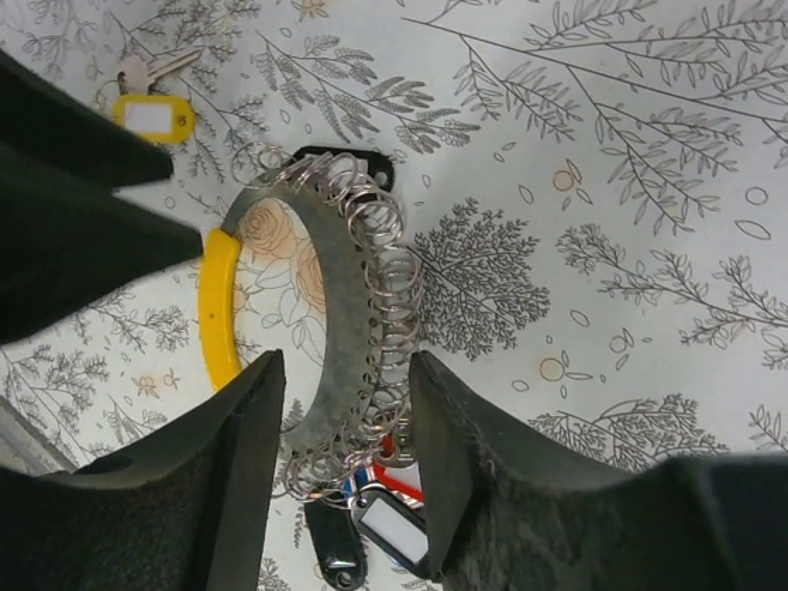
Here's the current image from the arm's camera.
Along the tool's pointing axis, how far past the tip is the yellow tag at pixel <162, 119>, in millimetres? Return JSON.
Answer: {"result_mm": 158}
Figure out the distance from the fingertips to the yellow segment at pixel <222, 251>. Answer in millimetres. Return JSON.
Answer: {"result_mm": 131}
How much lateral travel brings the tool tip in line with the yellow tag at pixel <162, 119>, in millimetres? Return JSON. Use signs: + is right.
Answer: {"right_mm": -92}
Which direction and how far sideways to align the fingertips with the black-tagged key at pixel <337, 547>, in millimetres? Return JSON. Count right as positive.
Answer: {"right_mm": -5}
